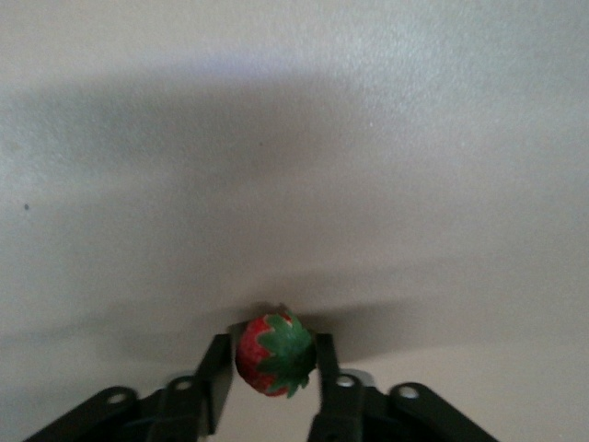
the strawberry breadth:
3.4 cm
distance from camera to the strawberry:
13.6 cm
